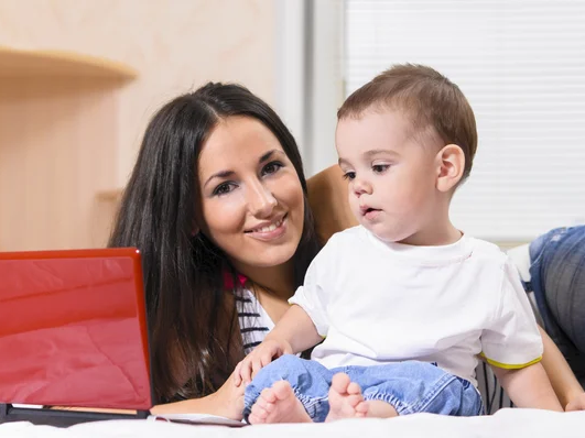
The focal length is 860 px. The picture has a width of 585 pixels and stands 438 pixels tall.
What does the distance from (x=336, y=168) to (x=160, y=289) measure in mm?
449

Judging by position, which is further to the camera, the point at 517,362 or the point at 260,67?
the point at 260,67

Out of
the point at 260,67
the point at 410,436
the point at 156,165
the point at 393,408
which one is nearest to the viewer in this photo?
the point at 410,436

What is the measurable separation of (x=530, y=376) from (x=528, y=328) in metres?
0.07

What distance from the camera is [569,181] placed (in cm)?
272

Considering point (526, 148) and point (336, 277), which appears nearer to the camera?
point (336, 277)

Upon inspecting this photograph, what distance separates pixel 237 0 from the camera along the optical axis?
8.99ft

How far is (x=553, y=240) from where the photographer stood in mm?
1669

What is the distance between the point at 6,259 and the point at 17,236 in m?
1.86

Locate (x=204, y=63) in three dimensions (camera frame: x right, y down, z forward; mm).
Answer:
(-282, -498, 2740)

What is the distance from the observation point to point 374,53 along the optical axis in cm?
280

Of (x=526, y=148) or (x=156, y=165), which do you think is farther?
(x=526, y=148)

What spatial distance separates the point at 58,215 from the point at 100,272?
1886 millimetres

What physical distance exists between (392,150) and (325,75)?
1737 millimetres

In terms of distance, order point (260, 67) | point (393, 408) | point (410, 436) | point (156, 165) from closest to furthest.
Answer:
1. point (410, 436)
2. point (393, 408)
3. point (156, 165)
4. point (260, 67)

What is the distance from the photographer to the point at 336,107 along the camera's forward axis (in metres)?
2.80

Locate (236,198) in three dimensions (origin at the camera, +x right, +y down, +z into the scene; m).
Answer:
(-0.10, -0.03, 1.45)

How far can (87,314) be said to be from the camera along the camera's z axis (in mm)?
1031

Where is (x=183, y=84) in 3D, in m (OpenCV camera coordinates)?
(-0.35, -0.43, 2.74)

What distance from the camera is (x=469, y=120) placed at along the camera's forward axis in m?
1.16

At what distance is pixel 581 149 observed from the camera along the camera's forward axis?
272 cm

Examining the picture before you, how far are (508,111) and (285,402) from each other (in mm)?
1979

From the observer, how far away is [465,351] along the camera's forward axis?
1163mm
